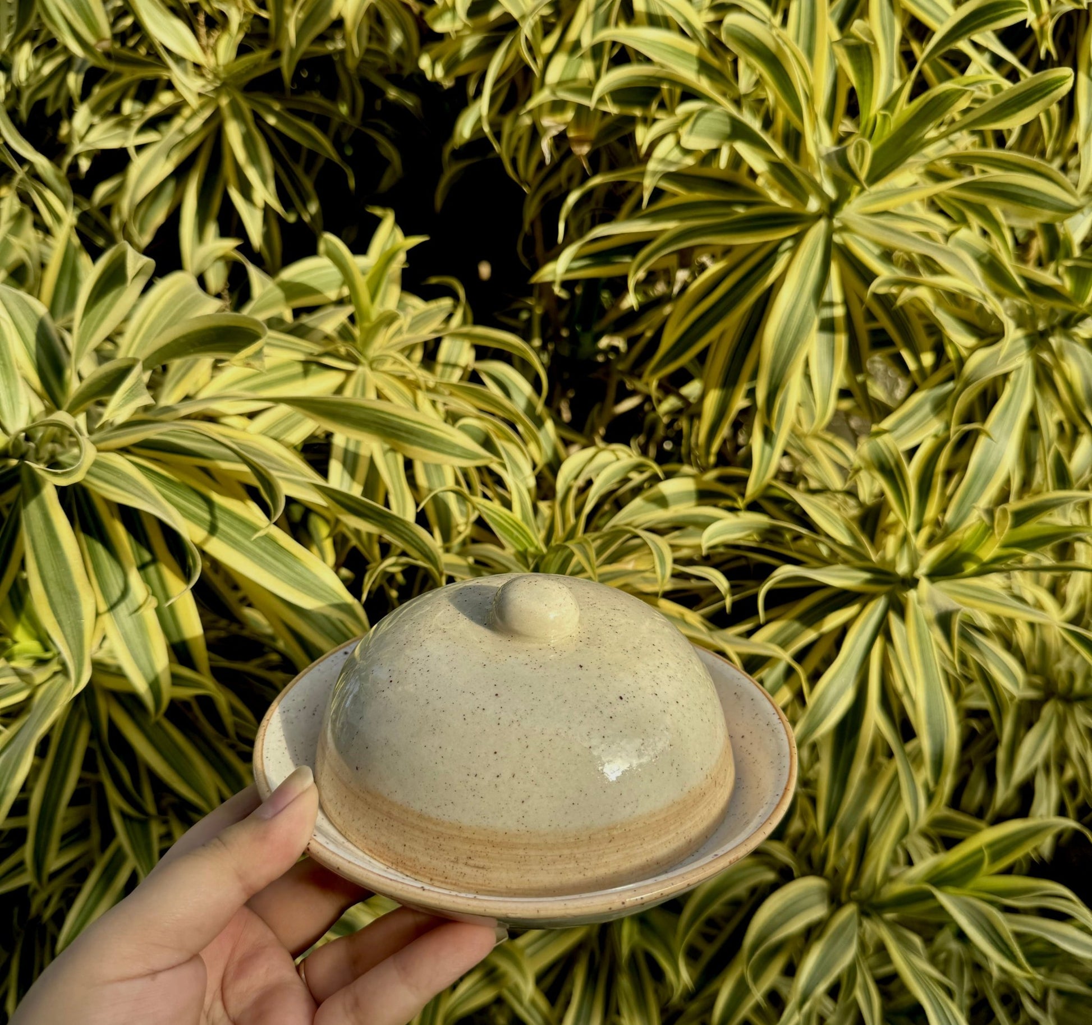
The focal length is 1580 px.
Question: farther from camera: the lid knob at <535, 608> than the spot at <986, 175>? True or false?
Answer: false

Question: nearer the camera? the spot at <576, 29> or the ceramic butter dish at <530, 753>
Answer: the ceramic butter dish at <530, 753>

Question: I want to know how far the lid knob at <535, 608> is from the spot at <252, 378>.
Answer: 26.2 cm

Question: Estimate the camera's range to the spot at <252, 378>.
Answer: 68.9 cm

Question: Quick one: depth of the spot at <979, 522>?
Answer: 67.7 cm

